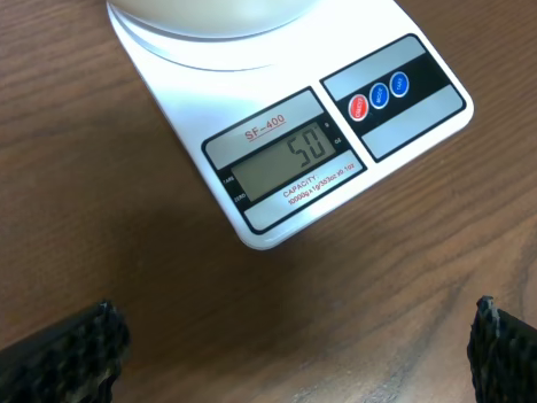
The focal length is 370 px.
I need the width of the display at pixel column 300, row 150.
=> 19mm
